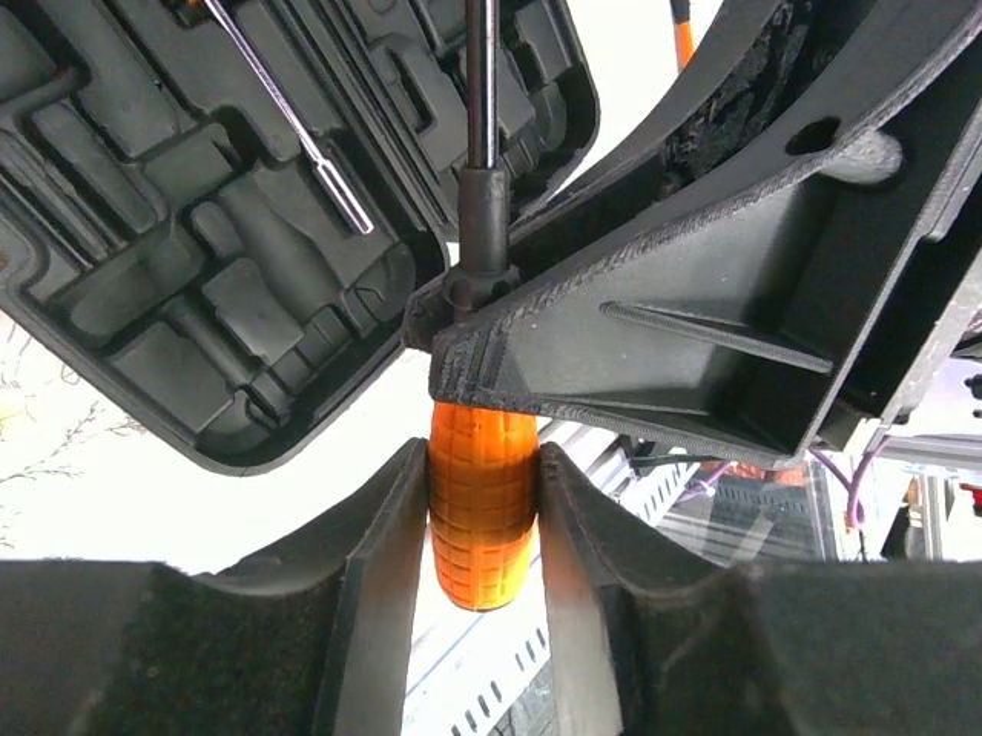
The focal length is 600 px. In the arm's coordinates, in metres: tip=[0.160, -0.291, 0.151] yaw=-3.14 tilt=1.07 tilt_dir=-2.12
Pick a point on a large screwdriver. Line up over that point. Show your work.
Large screwdriver: at (482, 448)
Spot straight below the gripper: (268, 415)
Offset right in the picture ~ -0.017 m (measured in the arm's xy plane; from this camera angle, the point appears right of the landing spot)
Offset up in the picture ~ 0.005 m (measured in the arm's xy plane; from this camera angle, the point appears below the landing spot)
Picture right, in the arm's axes = (cos(yaw), sin(yaw)) = (cos(-3.14), sin(-3.14)) = (-1.000, -0.002)
Picture up, in the arm's axes = (-sin(yaw), cos(yaw)) = (0.002, -1.000)
Move = offset right * picture right + offset up * picture up = -0.017 * (-1.000, -0.002) + 0.005 * (0.002, -1.000) = (0.017, -0.005) m
Goal = tip + move = (0.160, -0.291) + (0.017, -0.005) = (0.177, -0.296) m
Distance to move = sqrt(0.017**2 + (-0.005)**2) = 0.018 m
Lined up before the move (within 0.02 m)? 0.018 < 0.02, so yes
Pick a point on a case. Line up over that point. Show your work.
Case: at (181, 261)
Spot straight below the gripper: (268, 415)
Offset right in the picture ~ -0.031 m
Offset up in the picture ~ 0.059 m
Picture right, in the arm's axes = (cos(yaw), sin(yaw)) = (cos(-3.14), sin(-3.14)) = (-1.000, -0.002)
Picture up, in the arm's axes = (-sin(yaw), cos(yaw)) = (0.002, -1.000)
Move = offset right * picture right + offset up * picture up = -0.031 * (-1.000, -0.002) + 0.059 * (0.002, -1.000) = (0.031, -0.059) m
Goal = tip + move = (0.160, -0.291) + (0.031, -0.059) = (0.191, -0.350) m
Distance to move = sqrt(0.031**2 + (-0.059)**2) = 0.067 m
Lined up before the move (within 0.02 m)? 0.067 >= 0.02, so no
